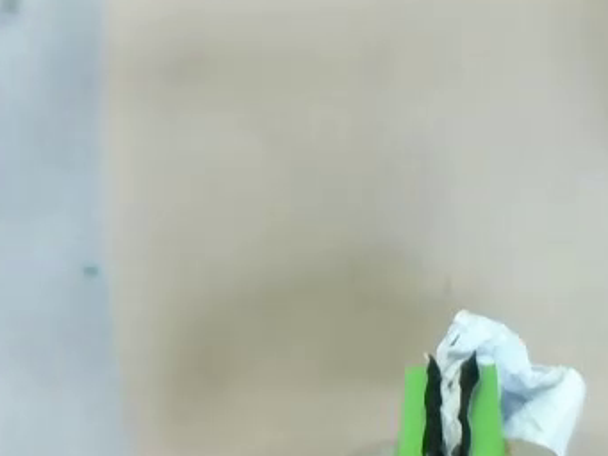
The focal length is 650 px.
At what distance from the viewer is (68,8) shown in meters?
1.128

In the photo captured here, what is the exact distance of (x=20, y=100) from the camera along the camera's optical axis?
1.151 meters

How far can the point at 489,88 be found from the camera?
0.734 ft

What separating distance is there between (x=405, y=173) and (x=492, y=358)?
0.098 m

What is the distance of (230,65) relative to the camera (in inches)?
9.14

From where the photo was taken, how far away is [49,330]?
1187 mm

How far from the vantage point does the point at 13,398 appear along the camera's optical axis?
1211mm

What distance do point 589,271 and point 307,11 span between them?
0.143 metres

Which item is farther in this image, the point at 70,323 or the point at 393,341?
the point at 70,323

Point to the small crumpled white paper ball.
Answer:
(509, 378)

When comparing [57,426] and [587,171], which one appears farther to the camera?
[57,426]

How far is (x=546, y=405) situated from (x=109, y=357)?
3.715ft

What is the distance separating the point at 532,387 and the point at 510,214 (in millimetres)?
94

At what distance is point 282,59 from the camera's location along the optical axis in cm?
23.0

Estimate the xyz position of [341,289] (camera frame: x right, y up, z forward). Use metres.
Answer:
(0.014, -0.023, 0.238)

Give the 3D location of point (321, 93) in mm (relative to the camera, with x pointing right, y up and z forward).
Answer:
(6, 48, 230)

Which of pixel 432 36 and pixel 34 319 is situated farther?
pixel 34 319

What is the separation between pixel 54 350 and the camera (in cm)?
119.0
